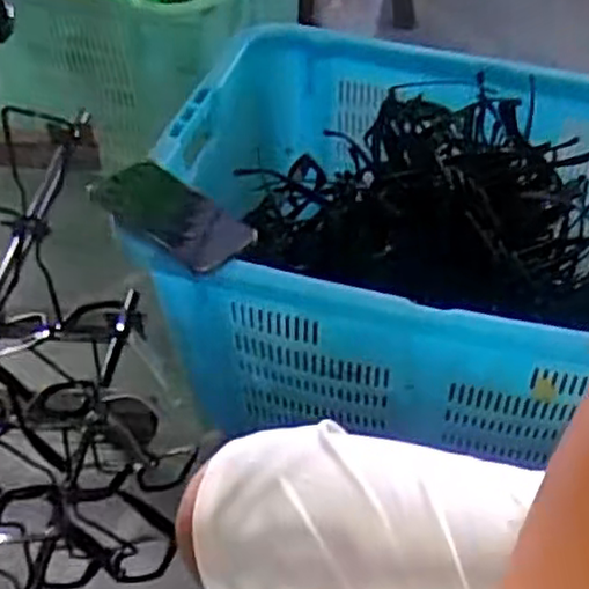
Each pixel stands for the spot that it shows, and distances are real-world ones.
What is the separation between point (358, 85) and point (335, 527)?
2.369 feet

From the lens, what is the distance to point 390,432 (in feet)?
2.93

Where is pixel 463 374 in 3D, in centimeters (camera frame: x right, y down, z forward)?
(16.6, 7.8, 78.3)

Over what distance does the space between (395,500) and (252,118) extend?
66.8cm

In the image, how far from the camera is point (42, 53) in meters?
1.13

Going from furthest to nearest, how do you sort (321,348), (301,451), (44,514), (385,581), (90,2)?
(90,2) → (321,348) → (44,514) → (301,451) → (385,581)

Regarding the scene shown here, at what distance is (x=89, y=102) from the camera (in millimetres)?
1188

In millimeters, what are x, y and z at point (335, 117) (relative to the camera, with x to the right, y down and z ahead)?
(58, -240, 1125)

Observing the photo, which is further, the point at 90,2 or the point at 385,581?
the point at 90,2

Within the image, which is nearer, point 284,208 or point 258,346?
point 258,346

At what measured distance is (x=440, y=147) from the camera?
1033 millimetres

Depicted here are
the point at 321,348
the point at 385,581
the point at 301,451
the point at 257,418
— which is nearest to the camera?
the point at 385,581

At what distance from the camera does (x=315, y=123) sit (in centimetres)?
112.0

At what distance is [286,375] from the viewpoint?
0.87 metres

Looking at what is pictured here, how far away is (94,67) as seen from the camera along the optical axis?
1.14 meters

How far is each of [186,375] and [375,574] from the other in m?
0.49

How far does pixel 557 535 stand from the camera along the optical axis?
33.1 centimetres

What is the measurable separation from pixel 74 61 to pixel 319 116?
32.9 cm

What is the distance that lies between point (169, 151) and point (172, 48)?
0.862 feet

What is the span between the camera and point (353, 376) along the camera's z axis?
831 mm

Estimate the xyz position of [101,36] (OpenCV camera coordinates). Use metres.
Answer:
(-0.240, -0.326, 1.096)

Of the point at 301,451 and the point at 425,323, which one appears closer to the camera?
the point at 301,451

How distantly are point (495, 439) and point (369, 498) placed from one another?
374 mm
